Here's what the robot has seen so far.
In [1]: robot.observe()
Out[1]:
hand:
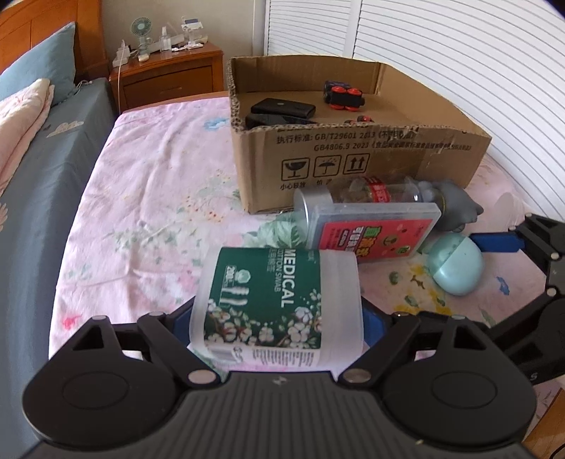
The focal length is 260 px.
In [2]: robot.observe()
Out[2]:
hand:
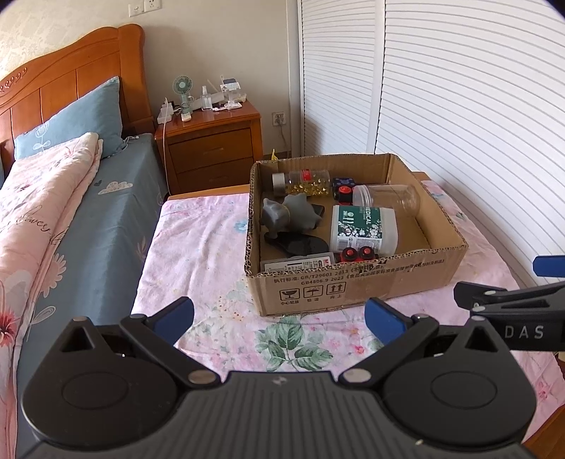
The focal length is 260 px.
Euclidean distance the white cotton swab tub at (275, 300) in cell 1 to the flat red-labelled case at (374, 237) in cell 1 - 83 mm.
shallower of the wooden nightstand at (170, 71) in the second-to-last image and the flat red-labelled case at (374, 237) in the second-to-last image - The flat red-labelled case.
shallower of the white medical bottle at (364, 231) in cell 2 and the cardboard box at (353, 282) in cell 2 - The cardboard box.
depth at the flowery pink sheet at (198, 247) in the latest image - 386 mm.
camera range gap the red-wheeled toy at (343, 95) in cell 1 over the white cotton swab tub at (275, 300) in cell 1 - 187 mm.
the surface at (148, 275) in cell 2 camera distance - 349 mm.
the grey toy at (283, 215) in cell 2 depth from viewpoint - 325 mm.
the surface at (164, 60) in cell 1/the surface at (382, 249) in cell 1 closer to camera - The surface at (382, 249) in cell 1.
